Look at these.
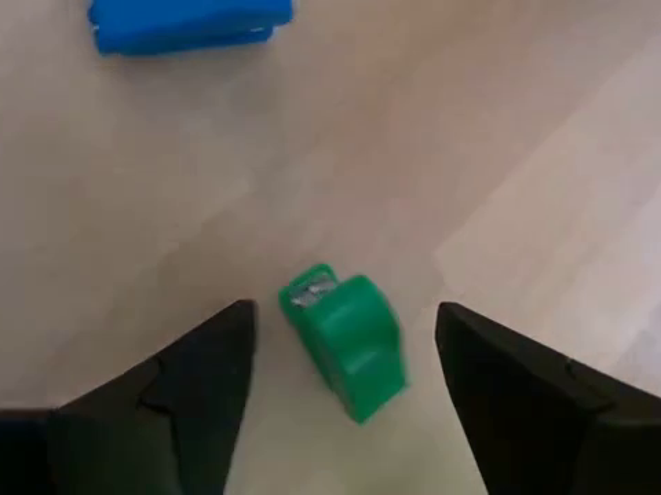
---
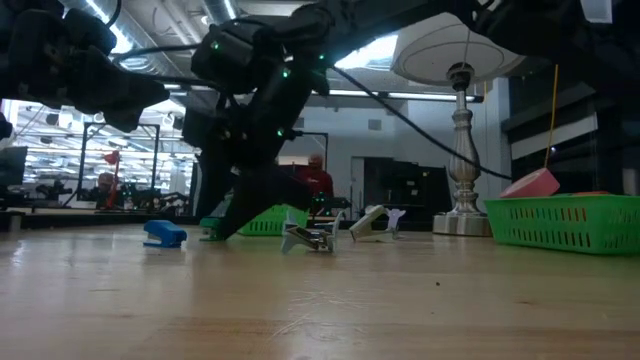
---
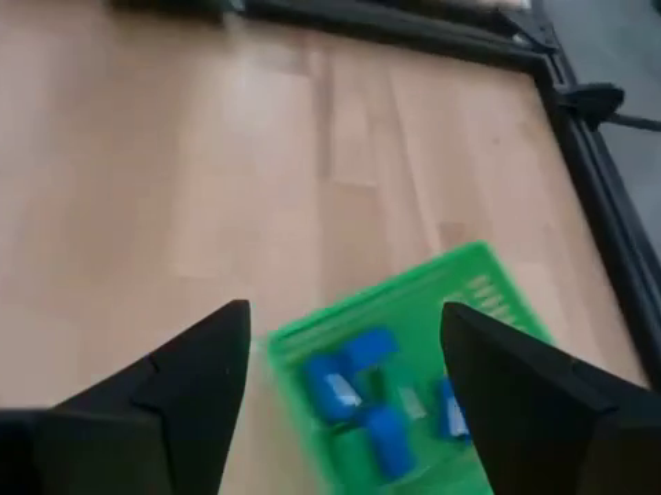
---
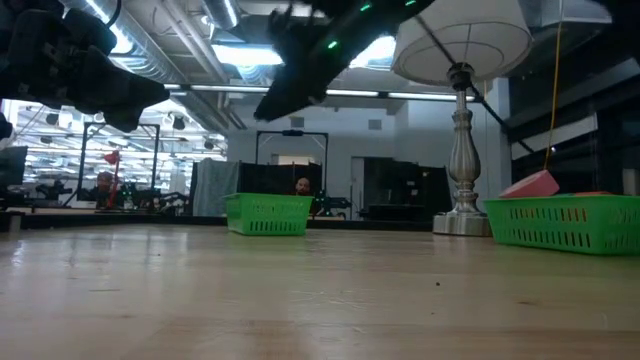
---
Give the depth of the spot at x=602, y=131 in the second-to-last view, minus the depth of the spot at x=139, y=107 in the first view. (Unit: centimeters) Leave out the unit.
34.0
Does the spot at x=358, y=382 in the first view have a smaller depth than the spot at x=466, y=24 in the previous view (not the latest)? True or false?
True
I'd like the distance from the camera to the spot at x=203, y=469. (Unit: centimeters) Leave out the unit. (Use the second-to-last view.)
7.3
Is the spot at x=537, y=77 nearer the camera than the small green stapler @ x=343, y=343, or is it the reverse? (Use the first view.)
small green stapler @ x=343, y=343
